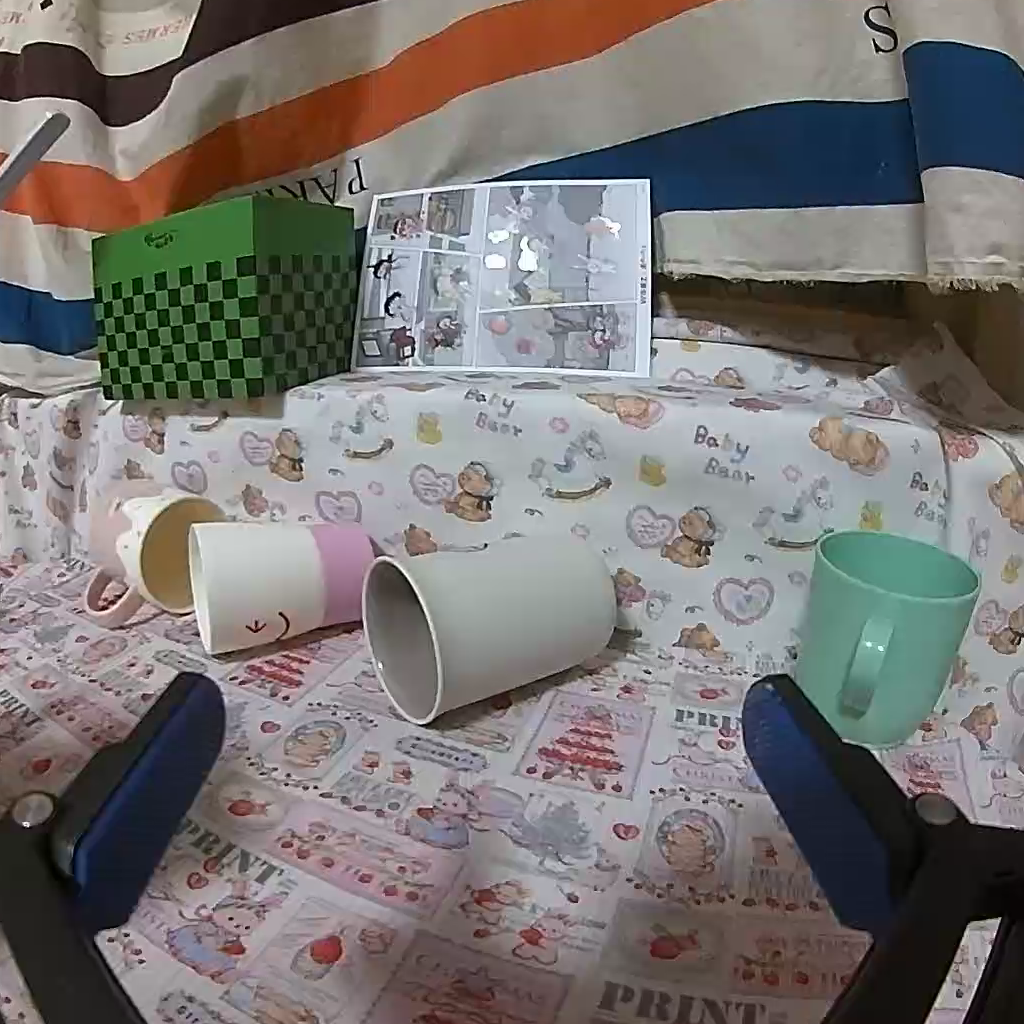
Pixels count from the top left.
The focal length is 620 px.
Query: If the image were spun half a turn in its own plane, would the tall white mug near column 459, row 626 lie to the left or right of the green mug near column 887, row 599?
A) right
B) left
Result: A
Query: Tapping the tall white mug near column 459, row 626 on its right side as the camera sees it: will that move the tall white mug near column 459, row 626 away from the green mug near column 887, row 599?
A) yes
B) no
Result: A
